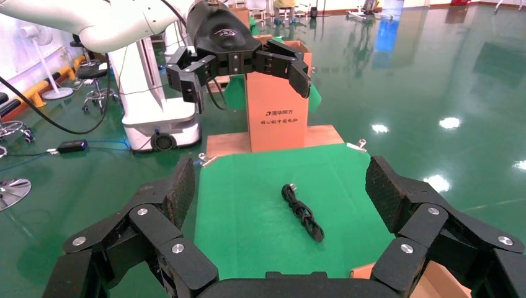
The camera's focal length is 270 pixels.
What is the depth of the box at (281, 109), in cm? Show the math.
Actual span: about 41.4 cm
Edges: (248, 112), (308, 107)
Apparent span = sqrt((308 - 248)^2 + (112 - 107)^2) = 60 px
Distance from the camera = focal length * actual span / apparent span = 270 * 41.4 / 60 = 186.3 cm
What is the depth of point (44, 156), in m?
2.45
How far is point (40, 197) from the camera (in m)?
2.00
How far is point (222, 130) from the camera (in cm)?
259.5
